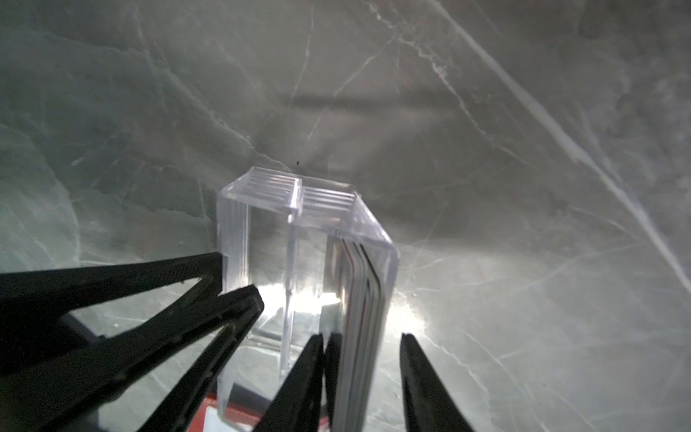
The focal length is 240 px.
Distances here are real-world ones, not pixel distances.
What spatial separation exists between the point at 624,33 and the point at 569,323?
0.413 ft

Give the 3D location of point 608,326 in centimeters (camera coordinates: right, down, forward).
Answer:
(12.7, 5.7, 12.4)

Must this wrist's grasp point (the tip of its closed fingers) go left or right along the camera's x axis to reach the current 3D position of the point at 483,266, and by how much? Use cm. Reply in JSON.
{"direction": "right", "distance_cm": 6.5}

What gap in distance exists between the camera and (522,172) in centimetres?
11.4

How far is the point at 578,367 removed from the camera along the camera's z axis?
131 mm

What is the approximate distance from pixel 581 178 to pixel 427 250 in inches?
2.98

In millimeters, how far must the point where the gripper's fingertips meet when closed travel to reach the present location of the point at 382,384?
78

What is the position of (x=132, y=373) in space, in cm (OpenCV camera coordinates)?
(-7.4, 5.0, 7.9)

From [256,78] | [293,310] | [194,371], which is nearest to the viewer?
[194,371]

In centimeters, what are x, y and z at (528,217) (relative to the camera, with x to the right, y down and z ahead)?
(8.1, 0.4, 11.8)

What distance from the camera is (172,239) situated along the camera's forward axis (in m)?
0.15

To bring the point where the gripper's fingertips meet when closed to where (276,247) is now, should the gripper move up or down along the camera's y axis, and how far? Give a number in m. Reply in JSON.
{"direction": "up", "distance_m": 0.030}

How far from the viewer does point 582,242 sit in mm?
117

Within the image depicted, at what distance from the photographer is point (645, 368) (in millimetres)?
126

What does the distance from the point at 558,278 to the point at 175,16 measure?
0.23 metres

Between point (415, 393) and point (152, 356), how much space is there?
8.8 centimetres

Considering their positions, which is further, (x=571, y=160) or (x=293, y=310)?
(x=293, y=310)

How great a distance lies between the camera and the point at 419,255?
0.426 feet

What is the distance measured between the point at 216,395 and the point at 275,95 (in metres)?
0.18

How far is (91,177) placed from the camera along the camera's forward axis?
5.86 inches

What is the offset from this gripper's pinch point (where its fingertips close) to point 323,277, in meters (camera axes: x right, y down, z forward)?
(-0.020, -0.014, 0.043)

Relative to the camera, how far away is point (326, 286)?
135 mm

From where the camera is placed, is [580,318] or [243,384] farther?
[243,384]

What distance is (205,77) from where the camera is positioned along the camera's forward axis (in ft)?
0.41

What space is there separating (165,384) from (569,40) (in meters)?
0.30

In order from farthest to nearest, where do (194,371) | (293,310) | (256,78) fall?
(293,310)
(256,78)
(194,371)

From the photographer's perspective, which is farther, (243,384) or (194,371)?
(243,384)
